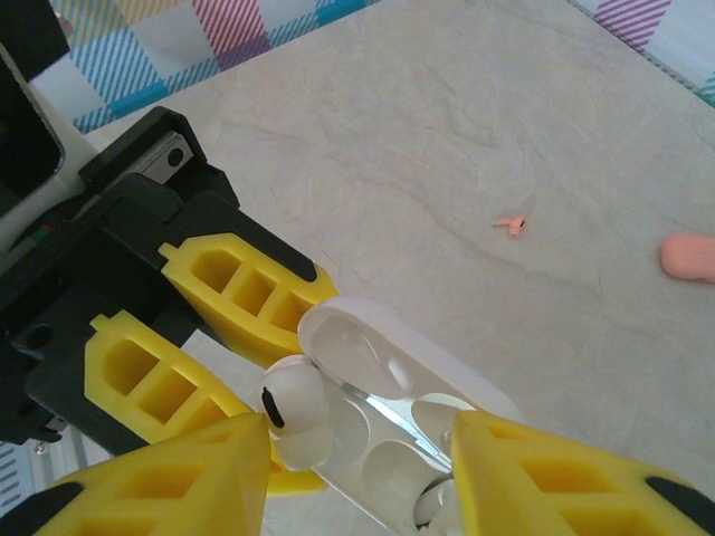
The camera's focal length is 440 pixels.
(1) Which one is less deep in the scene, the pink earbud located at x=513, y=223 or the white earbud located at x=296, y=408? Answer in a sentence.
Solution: Of the white earbud located at x=296, y=408 and the pink earbud located at x=513, y=223, the one nearer the lens is the white earbud.
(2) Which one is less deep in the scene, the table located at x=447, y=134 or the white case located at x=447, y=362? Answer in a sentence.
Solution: Of the white case located at x=447, y=362 and the table located at x=447, y=134, the one nearer the lens is the white case.
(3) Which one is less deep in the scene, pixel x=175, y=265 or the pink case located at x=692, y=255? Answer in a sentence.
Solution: Of the pink case located at x=692, y=255 and pixel x=175, y=265, the one nearer the lens is pixel x=175, y=265.
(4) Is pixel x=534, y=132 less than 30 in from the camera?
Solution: Yes
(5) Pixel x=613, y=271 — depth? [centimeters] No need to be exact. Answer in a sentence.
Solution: The distance between the lens and pixel x=613, y=271 is 43 cm.
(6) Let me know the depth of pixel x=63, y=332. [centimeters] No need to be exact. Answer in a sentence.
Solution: Along the camera's viewing axis, pixel x=63, y=332 is 10 cm out.
